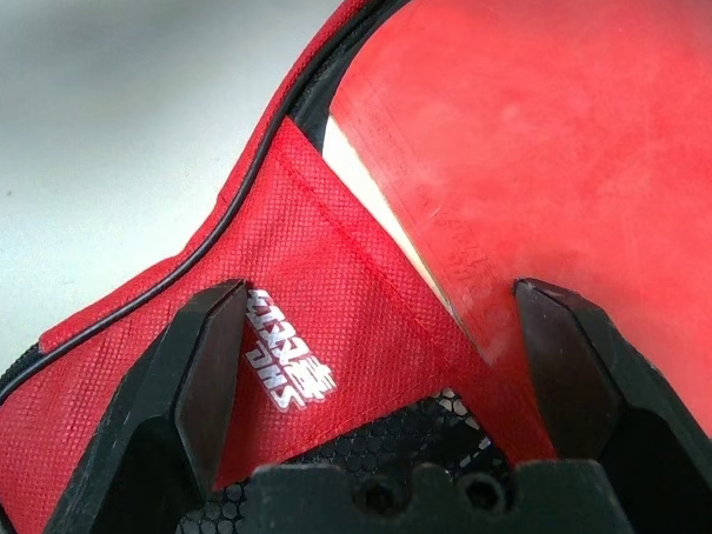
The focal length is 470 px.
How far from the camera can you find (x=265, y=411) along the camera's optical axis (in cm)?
12.5

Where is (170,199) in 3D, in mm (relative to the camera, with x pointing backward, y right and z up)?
(-146, -60, 22)

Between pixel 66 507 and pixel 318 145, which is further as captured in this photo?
pixel 318 145

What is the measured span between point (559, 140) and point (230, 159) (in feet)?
0.328

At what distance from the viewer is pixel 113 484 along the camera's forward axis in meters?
0.065

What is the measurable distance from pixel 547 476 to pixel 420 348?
0.218 ft

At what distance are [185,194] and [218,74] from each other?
0.042 m

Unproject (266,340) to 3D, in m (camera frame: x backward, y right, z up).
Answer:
(-0.129, -0.025, -0.021)

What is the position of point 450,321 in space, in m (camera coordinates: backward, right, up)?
(-0.128, 0.026, -0.015)

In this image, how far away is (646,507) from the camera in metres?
0.077

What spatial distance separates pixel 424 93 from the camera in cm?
14.1

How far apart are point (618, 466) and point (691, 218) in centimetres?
7.9

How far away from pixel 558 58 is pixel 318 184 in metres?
0.080

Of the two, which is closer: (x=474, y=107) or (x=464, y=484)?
(x=464, y=484)

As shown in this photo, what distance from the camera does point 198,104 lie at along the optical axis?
0.151m

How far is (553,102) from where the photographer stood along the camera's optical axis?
13.7cm

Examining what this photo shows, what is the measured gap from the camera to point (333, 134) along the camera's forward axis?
0.143m

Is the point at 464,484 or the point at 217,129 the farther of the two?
the point at 217,129

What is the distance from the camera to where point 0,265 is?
0.476 ft

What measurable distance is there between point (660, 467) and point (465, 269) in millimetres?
68

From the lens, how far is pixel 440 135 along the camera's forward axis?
0.457ft
